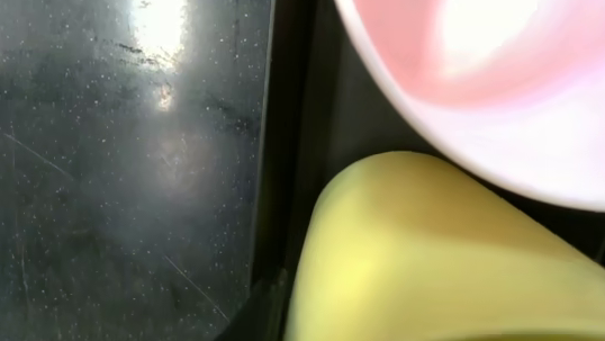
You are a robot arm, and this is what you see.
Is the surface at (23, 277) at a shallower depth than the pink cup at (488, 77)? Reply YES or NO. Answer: NO
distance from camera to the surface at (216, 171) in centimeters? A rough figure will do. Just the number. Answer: 14
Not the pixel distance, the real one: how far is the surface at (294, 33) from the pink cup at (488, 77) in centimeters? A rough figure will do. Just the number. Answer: 6
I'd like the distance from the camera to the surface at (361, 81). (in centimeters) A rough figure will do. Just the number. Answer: 12
